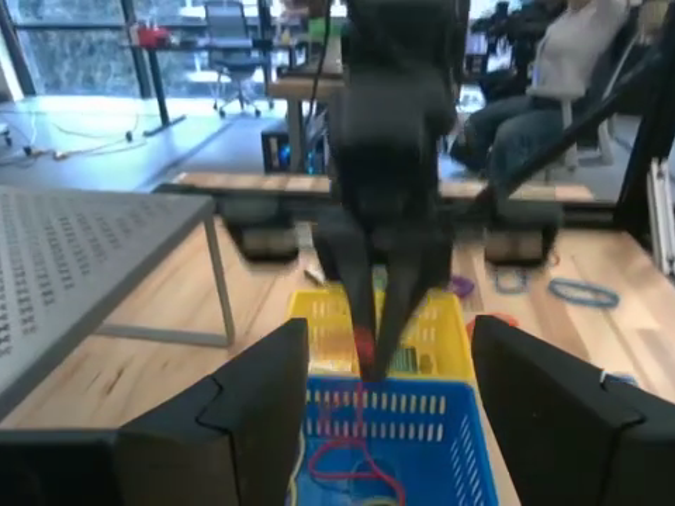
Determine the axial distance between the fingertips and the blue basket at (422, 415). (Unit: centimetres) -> 17.8
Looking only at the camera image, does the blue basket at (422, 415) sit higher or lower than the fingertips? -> lower
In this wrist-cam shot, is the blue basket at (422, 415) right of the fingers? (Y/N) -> Y
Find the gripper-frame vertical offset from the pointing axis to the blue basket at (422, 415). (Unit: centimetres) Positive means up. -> -16.8
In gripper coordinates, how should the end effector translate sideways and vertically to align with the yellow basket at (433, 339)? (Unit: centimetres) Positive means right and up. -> 6.3, -16.2
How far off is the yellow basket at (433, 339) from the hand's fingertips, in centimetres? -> 32.8
